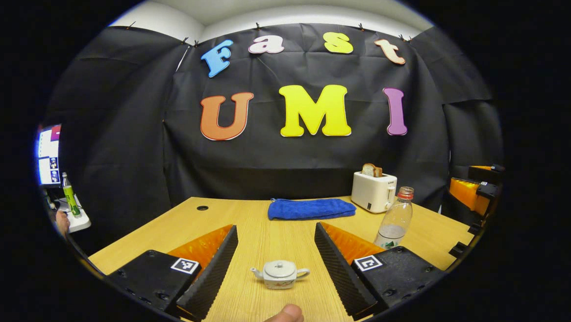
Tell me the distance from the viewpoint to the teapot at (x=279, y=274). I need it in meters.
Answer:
About 0.180 m
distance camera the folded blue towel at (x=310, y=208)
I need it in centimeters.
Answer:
About 58.4 cm
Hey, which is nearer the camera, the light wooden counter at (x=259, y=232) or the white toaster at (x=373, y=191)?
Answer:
The light wooden counter
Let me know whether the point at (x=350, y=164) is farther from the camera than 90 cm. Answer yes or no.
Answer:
No
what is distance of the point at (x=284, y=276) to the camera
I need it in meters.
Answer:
About 0.176 m
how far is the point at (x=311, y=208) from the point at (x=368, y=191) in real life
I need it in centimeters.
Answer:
About 24.4 cm
